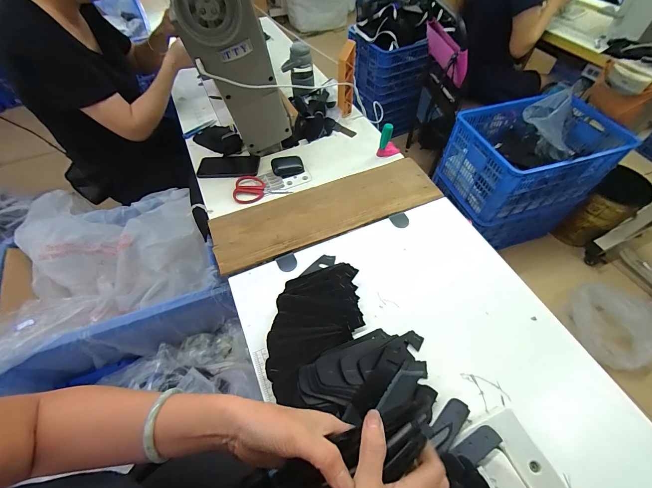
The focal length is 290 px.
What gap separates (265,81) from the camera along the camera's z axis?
70.6cm

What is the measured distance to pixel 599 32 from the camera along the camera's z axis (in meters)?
1.468

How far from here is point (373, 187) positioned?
0.776 metres

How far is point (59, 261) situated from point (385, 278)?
38.75 inches

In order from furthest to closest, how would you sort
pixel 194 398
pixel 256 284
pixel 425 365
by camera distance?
pixel 256 284 → pixel 425 365 → pixel 194 398

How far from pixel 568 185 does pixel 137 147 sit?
5.901ft

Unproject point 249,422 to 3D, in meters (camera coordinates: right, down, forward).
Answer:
(-0.065, 0.153, 0.252)

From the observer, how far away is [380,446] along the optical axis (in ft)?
0.733

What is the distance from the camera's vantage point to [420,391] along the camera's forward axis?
483 mm

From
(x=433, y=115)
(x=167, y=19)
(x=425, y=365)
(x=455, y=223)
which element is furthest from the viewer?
(x=433, y=115)

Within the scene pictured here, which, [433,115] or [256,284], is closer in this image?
[256,284]

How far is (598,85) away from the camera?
1367 millimetres

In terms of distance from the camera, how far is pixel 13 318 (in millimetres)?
832

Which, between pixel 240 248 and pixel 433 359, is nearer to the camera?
pixel 433 359

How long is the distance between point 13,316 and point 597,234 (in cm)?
255.5

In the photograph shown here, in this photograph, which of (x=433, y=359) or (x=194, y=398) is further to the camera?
(x=433, y=359)

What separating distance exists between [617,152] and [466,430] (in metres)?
1.474

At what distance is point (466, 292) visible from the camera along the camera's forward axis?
23.53 inches

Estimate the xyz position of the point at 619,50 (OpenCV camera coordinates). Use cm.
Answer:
(128.2, -84.6, 128.6)

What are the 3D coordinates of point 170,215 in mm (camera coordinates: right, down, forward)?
(-470, -85, 891)

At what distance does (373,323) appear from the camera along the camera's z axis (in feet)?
1.837

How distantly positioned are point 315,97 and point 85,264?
93.0 cm

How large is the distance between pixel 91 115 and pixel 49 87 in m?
0.103
